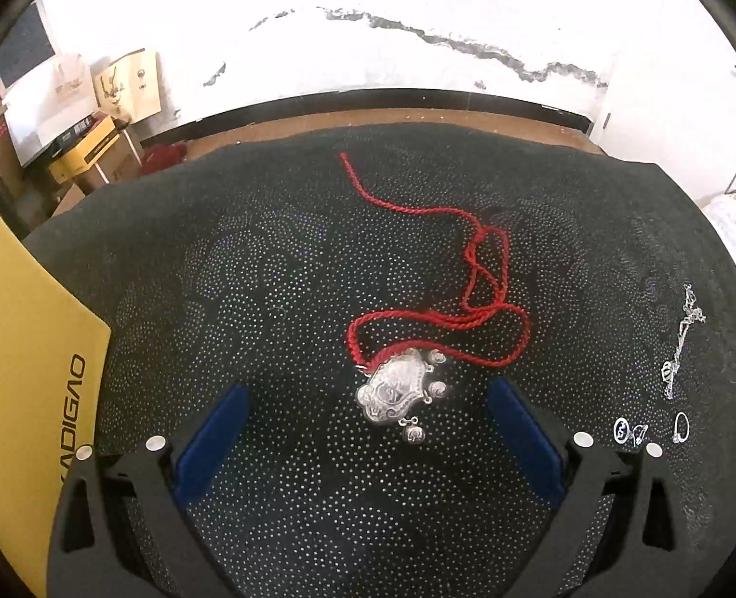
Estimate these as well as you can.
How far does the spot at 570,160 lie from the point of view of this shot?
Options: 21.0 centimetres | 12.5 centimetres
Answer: 21.0 centimetres
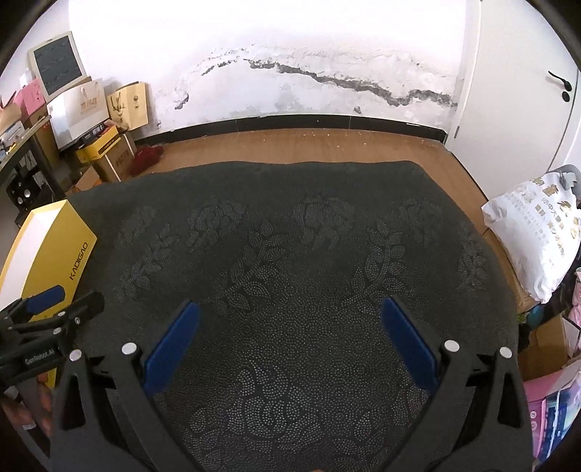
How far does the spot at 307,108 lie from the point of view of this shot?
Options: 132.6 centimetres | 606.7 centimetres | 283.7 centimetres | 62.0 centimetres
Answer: 132.6 centimetres
